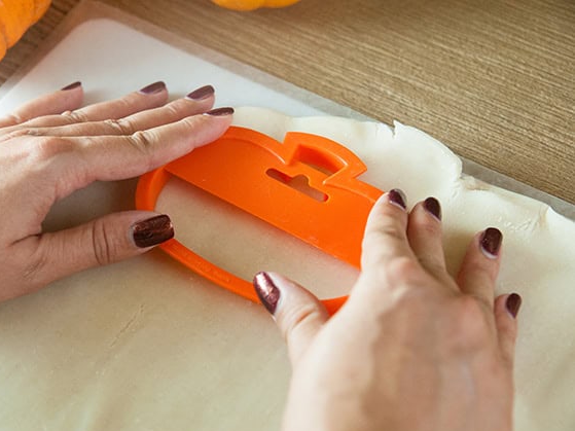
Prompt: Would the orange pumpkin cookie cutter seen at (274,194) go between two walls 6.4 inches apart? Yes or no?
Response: Yes

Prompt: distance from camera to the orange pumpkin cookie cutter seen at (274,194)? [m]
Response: 0.434

